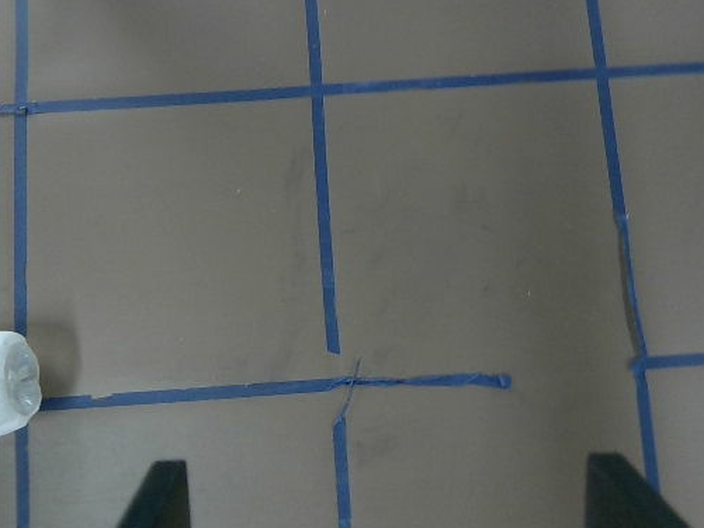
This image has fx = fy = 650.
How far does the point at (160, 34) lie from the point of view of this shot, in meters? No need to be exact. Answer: 0.53 m.
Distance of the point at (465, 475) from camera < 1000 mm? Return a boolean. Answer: True
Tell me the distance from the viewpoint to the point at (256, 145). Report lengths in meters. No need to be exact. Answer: 0.52 m.
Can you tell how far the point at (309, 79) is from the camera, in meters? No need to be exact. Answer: 0.53 m.
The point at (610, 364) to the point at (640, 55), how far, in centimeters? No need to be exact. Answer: 25 cm.
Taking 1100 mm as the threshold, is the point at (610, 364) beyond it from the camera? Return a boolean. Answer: False
